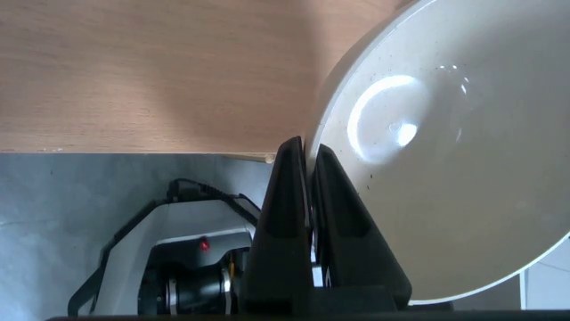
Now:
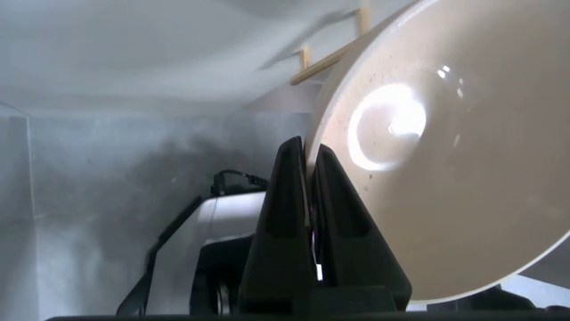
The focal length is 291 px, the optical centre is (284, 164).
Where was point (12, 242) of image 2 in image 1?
out of view
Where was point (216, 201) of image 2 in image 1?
[169, 207]
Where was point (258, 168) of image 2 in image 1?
[215, 174]
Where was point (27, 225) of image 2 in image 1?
out of view
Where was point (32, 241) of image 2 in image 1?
out of view
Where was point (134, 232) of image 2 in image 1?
[93, 227]
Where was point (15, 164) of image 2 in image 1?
out of view
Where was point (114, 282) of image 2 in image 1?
[71, 270]
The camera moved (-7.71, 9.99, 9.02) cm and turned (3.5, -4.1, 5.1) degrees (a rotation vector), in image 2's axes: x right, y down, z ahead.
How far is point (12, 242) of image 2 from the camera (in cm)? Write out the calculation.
Match in image 1: out of view, so can't triangulate
Estimated depth ~ 57.1 cm
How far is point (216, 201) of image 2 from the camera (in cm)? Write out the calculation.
Match in image 1: (169, 207)
Lens distortion: small
Corrected for the turn = (169, 207) rotated by (-3.5, 4.1, -5.1) degrees = (196, 233)
Parallax in y = 233 - 201 = 32 px
Pixels from centre = 233 - 164 = 69 px
Depth = (focal length * move down - pixels from centre * move ahead) / parallax = (291 * 9.99 - 69 * 9.02) / 32 = (2907.09 - 622.38) / 32 = 2284.71 / 32 = 71.4 cm
